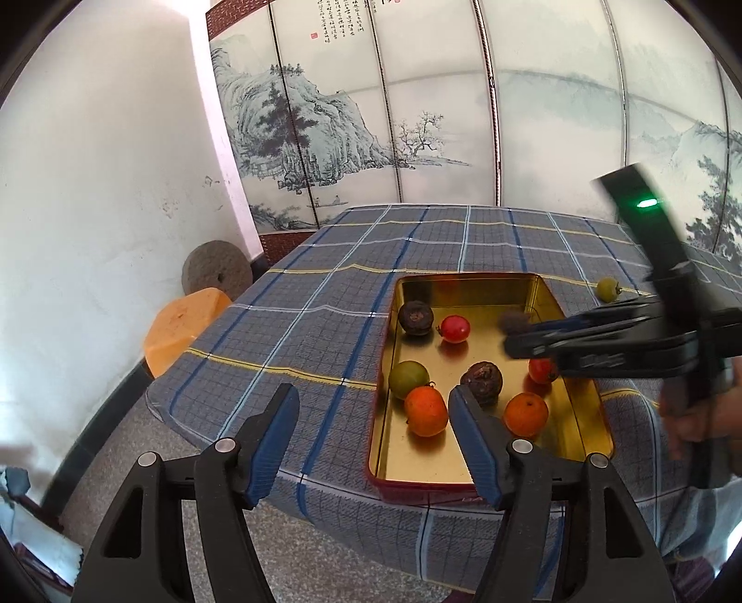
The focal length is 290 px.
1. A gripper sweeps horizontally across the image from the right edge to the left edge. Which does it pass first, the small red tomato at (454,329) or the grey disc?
the small red tomato
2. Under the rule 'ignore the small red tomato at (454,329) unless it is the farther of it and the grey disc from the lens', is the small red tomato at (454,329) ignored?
yes
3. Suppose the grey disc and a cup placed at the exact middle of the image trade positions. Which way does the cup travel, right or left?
left
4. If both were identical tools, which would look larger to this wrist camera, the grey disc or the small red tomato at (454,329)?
the small red tomato
